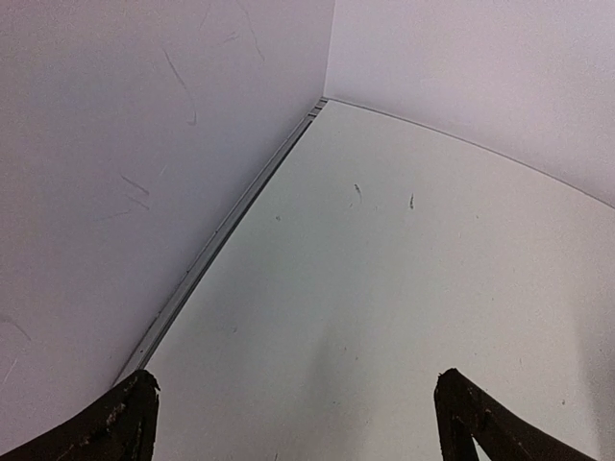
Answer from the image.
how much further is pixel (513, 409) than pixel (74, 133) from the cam 62 millimeters.
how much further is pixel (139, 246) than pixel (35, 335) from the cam 77 millimeters.
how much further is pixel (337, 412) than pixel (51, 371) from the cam 51 millimeters.
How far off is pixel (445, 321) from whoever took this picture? Depth: 253 millimeters.
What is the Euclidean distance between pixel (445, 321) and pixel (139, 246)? ~250 millimeters
